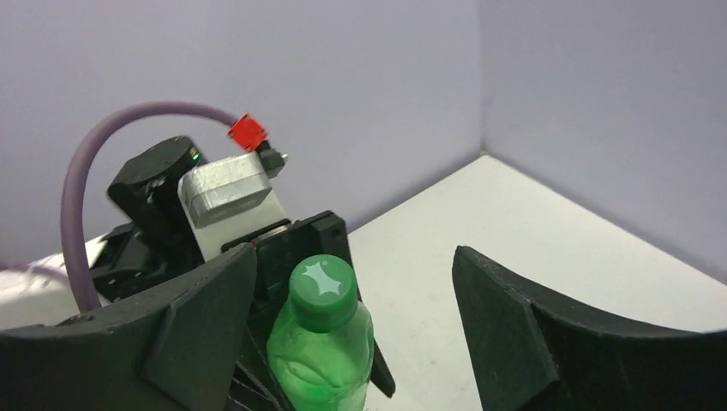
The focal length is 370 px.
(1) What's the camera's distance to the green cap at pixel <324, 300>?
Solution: It's roughly 16.4cm from the lens.
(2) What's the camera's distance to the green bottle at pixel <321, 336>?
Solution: It's roughly 17.7cm from the lens.
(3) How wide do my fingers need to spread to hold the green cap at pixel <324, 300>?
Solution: Something like 3.0cm.
